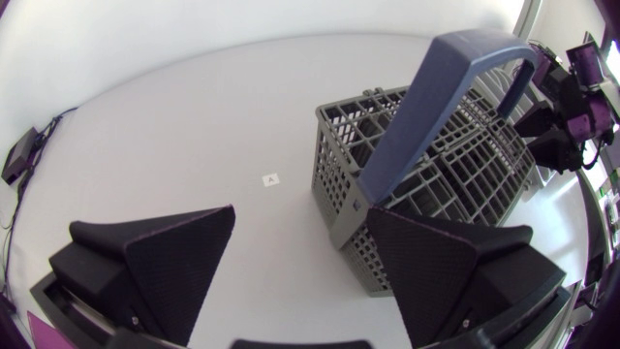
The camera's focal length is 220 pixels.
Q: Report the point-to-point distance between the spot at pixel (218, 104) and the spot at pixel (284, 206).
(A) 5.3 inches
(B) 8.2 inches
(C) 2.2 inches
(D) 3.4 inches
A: B
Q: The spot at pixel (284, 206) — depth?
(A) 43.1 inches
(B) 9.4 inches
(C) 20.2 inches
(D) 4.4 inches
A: B
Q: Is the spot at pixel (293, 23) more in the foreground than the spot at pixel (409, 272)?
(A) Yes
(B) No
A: B
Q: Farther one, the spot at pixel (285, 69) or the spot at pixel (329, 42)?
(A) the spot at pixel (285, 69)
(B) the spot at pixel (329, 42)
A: B
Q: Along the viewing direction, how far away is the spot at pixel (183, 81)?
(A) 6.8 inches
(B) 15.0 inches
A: B
